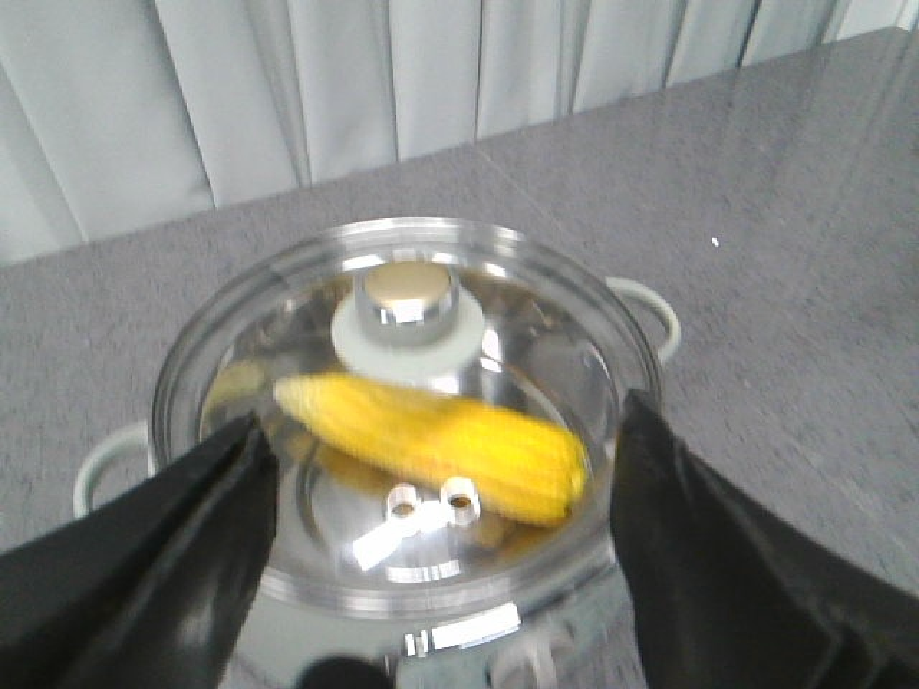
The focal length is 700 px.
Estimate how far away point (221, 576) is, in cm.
9.1
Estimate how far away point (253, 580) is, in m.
0.100
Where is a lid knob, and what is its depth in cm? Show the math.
Position in the image: (404, 297)
Edge pixels: (356, 303), (455, 303)
Apparent span = 455 - 356 = 99 px
Physical span ≈ 4.2 cm
Depth = focal length × physical span / apparent span = 700 × 4.2 / 99 = 29.7 cm
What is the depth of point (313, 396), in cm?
39.2
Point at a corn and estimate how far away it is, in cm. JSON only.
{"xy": [425, 437], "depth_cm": 36.5}
